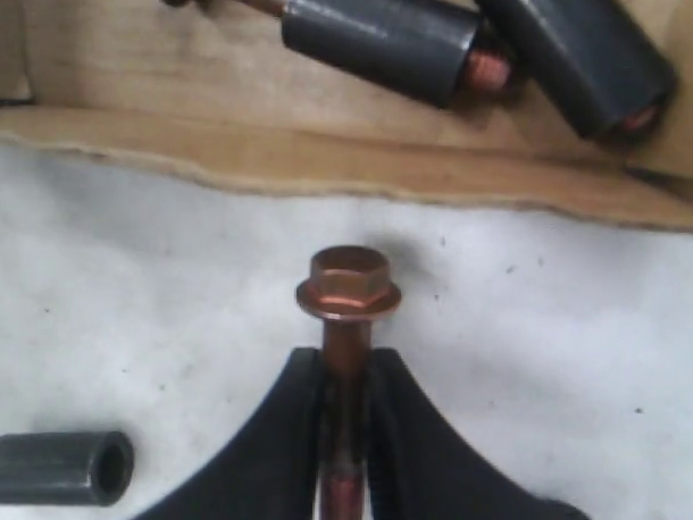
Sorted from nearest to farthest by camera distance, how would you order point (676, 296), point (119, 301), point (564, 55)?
point (564, 55)
point (676, 296)
point (119, 301)

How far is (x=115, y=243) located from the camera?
0.462 ft

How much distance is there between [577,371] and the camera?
0.425ft

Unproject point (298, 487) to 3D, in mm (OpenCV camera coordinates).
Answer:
(-6, 28, 71)

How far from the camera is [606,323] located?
12.6 centimetres

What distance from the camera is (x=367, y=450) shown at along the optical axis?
4.37 inches

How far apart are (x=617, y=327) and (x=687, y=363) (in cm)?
1.7

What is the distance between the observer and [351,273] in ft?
0.335

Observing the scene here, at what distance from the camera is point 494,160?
0.379ft

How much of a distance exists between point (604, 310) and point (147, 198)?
109 mm

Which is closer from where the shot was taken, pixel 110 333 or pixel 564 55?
pixel 564 55

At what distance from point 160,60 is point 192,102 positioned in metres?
0.011

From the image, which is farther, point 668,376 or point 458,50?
point 668,376

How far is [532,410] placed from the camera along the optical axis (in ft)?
0.439

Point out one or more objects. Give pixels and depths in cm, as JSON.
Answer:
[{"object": "copper-coloured bolt", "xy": [349, 287], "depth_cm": 10.3}]

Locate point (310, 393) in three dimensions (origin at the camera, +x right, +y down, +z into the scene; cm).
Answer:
(-0.6, 2.3, 9.6)

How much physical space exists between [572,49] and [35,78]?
4.66 inches

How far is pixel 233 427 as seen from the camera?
0.491 feet
